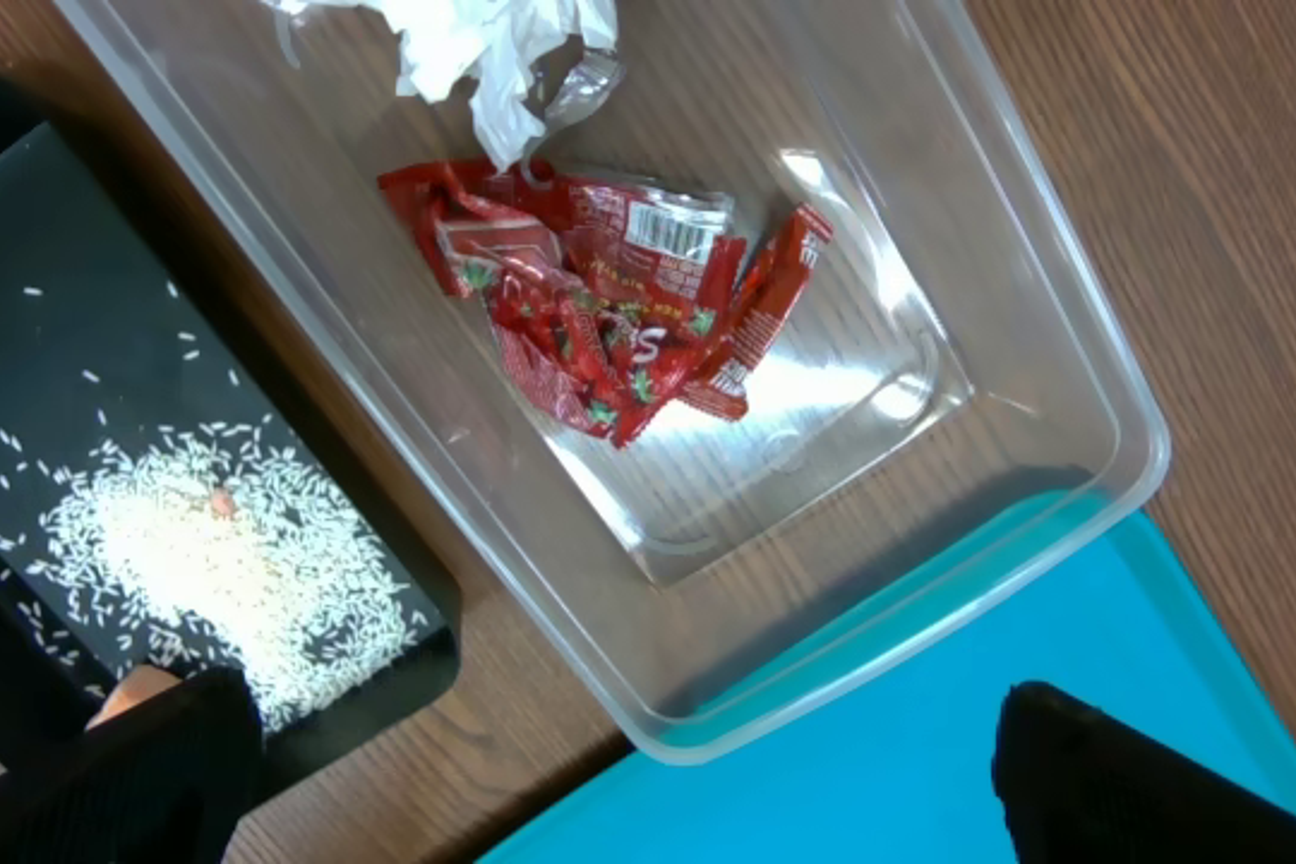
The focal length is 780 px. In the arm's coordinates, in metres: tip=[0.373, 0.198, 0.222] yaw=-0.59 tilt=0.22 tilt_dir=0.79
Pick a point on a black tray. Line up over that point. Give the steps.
Black tray: at (3, 265)
Where the gripper would land: (603, 395)
Error right in the picture ≈ -0.229 m
Error up in the picture ≈ 0.045 m
Picture right, in the arm's axes = (cos(yaw), sin(yaw)) = (cos(-0.59), sin(-0.59)) = (0.831, -0.556)
Picture up, in the arm's axes = (-sin(yaw), cos(yaw)) = (0.556, 0.831)
Move = error right × picture right + error up × picture up = -0.229 × (0.831, -0.556) + 0.045 × (0.556, 0.831) = (-0.165, 0.165) m
Target = tip + move = (0.373, 0.198) + (-0.165, 0.165) = (0.208, 0.363) m
Length of the move = √((-0.165)² + 0.165²) = 0.233 m
Lined up to begin with (within 0.02 m)? 0.233 ≥ 0.02, so no
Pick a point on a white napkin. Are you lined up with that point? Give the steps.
White napkin: at (498, 49)
Where the gripper would land: (603, 395)
Error right in the picture ≈ -0.032 m
Error up in the picture ≈ 0.112 m
Picture right, in the arm's axes = (cos(yaw), sin(yaw)) = (cos(-0.59), sin(-0.59)) = (0.831, -0.556)
Picture up, in the arm's axes = (-sin(yaw), cos(yaw)) = (0.556, 0.831)
Move = error right × picture right + error up × picture up = -0.032 × (0.831, -0.556) + 0.112 × (0.556, 0.831) = (0.036, 0.111) m
Target = tip + move = (0.373, 0.198) + (0.036, 0.111) = (0.409, 0.309) m
Length of the move = √(0.036² + 0.111²) = 0.117 m
Lined up (within 0.02 m)? 0.117 ≥ 0.02, so no
